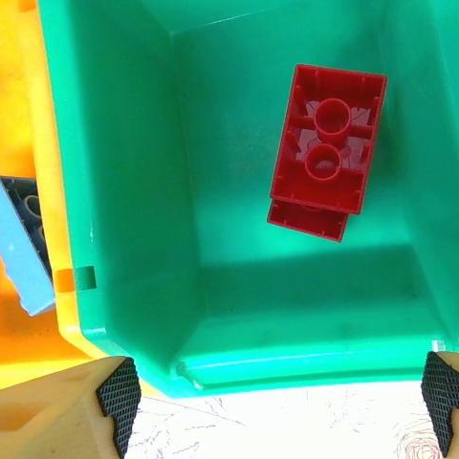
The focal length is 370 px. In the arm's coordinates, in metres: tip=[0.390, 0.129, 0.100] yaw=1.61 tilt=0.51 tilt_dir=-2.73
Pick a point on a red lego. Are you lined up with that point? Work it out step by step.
Red lego: pixel (334, 112)
Spot straight below the gripper: (304, 328)
Offset right in the image ≈ 0.013 m
Offset up in the image ≈ 0.079 m
Image right, in the arm's axes = (cos(yaw), sin(yaw)) = (cos(1.61), sin(1.61)) = (-0.039, 0.999)
Image up, in the arm's axes = (-sin(yaw), cos(yaw)) = (-0.999, -0.039)
Move = offset right · image right + offset up · image up = 0.013 · (-0.039, 0.999) + 0.079 · (-0.999, -0.039) = (-0.079, 0.010) m
Goal = tip + move = (0.390, 0.129) + (-0.079, 0.010) = (0.311, 0.139) m
Distance to move = √((-0.079)² + 0.010²) = 0.080 m
Lined up (within 0.02 m)? 0.080 ≥ 0.02, so no
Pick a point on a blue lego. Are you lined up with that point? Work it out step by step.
Blue lego: pixel (7, 205)
Spot straight below the gripper: (304, 328)
Offset right in the image ≈ -0.134 m
Offset up in the image ≈ 0.051 m
Image right, in the arm's axes = (cos(yaw), sin(yaw)) = (cos(1.61), sin(1.61)) = (-0.039, 0.999)
Image up, in the arm's axes = (-sin(yaw), cos(yaw)) = (-0.999, -0.039)
Move = offset right · image right + offset up · image up = -0.134 · (-0.039, 0.999) + 0.051 · (-0.999, -0.039) = (-0.046, -0.136) m
Goal = tip + move = (0.390, 0.129) + (-0.046, -0.136) = (0.344, -0.007) m
Distance to move = √((-0.046)² + (-0.136)²) = 0.144 m
Lined up (within 0.02 m)? 0.144 ≥ 0.02, so no
